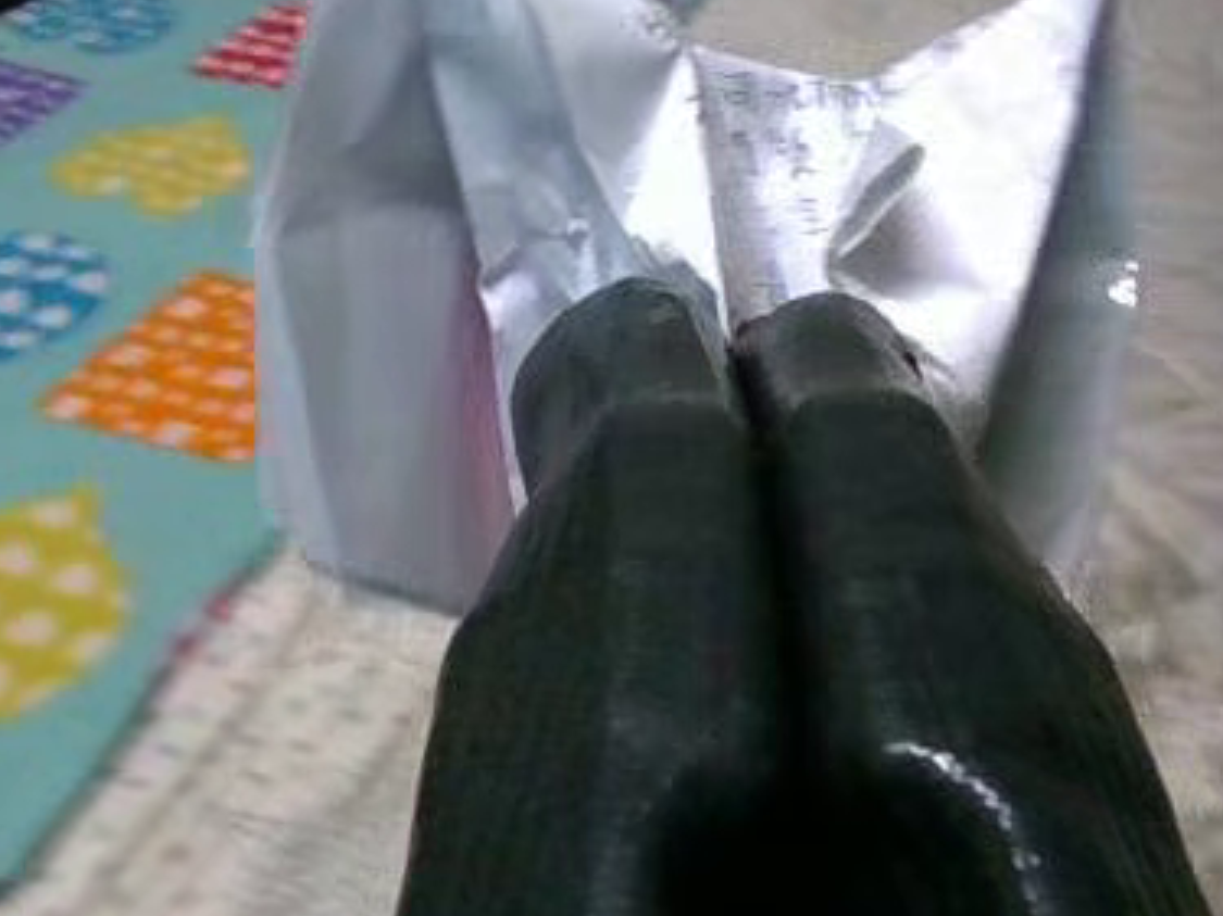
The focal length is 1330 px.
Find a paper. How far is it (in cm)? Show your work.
Position in the image: (513, 138)
Edges: (259, 203), (1017, 315)
Apparent size = √((1017 − 259)² + (315 − 203)²) = 766 px
True size ≈ 7.5 cm
Distance from the camera = focal length × true size / apparent size = 1330 × 7.5 / 766 = 13.0 cm
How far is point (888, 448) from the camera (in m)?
0.074
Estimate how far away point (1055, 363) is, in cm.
12.4
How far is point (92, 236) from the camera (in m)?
0.781
